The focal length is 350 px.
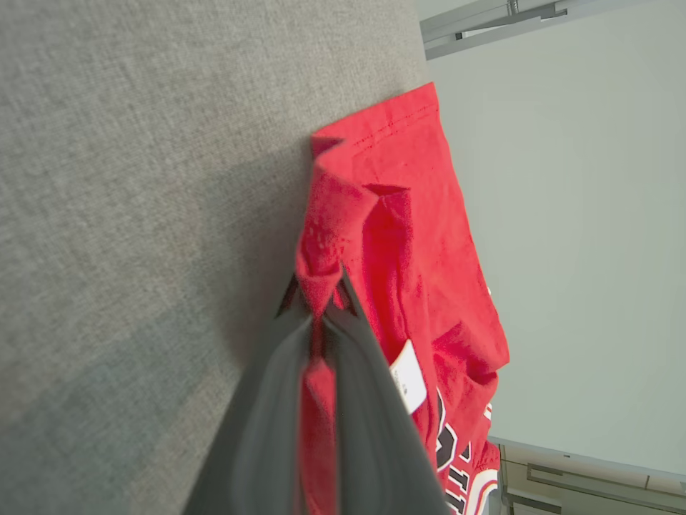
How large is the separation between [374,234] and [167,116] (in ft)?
0.296

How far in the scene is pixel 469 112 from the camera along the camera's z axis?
0.554 m

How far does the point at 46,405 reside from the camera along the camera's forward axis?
0.064 metres

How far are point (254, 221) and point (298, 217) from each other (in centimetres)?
2.1

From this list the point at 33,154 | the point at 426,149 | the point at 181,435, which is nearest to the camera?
the point at 33,154

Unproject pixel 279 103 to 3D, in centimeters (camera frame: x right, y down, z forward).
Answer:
(-2.1, -5.2, 11.5)

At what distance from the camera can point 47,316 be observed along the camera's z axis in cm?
6.4

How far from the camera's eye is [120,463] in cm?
7.5

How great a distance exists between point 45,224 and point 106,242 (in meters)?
0.012

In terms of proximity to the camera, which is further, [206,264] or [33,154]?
[206,264]

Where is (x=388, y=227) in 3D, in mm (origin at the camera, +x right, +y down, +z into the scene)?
(19, -13, 148)

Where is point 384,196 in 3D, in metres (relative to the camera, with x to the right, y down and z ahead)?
(0.017, -0.026, 0.147)

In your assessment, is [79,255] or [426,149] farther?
[426,149]

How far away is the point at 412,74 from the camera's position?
0.209 meters

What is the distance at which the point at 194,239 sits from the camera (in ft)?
0.293

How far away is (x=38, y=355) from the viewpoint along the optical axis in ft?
0.206

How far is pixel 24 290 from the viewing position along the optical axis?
0.198 feet

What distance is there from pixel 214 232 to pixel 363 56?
0.119 metres

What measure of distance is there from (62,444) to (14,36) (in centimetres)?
8.2

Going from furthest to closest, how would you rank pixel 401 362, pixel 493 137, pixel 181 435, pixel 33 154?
pixel 493 137 > pixel 401 362 > pixel 181 435 > pixel 33 154

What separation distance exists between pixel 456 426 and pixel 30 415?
21.5cm

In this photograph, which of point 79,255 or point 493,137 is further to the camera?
point 493,137

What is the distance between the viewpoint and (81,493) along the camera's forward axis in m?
0.069
